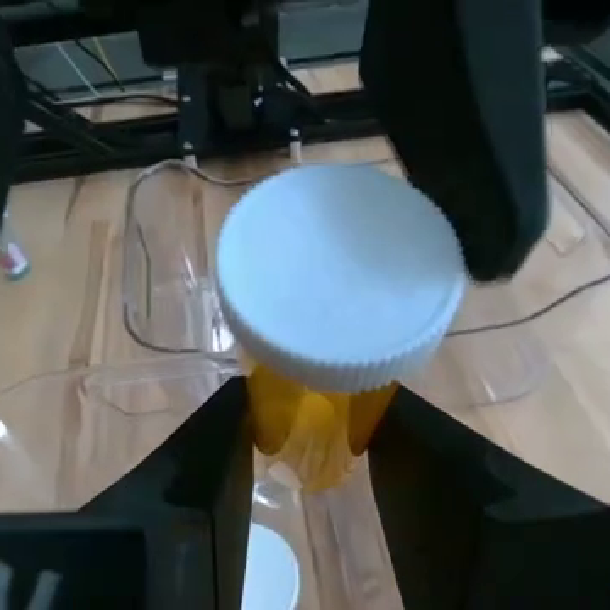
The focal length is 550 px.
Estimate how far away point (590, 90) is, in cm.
57.3
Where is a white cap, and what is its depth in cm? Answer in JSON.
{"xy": [341, 256], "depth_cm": 6.8}
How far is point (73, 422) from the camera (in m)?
0.352
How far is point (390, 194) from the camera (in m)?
0.072
